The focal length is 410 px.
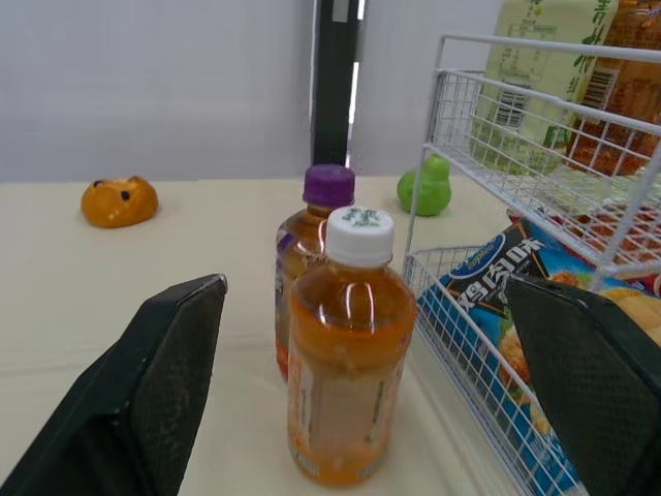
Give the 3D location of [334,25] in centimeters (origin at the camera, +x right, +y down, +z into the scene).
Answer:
(0.4, -39.0, 70.7)

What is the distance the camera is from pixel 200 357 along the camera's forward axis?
8.2cm

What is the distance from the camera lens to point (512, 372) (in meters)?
0.240

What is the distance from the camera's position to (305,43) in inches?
28.64

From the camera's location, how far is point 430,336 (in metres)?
0.345

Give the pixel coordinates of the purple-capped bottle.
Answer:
(321,233)

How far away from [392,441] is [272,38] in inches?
26.83

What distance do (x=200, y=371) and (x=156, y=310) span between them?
0.016m

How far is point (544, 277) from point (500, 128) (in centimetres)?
9.9

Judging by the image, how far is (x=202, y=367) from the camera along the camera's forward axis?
8.4cm

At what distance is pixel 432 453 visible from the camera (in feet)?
0.841

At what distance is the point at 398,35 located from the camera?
0.747 meters

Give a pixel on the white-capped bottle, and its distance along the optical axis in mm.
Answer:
(349, 346), 179 mm

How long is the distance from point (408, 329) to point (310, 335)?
46mm

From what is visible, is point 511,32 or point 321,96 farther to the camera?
point 321,96

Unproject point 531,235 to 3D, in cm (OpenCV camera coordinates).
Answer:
(14.5, -1.0, 29.5)

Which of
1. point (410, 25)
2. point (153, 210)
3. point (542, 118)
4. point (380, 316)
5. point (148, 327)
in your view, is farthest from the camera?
point (410, 25)

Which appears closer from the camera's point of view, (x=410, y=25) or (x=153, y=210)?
(x=153, y=210)

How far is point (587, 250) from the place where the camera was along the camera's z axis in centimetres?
17.1
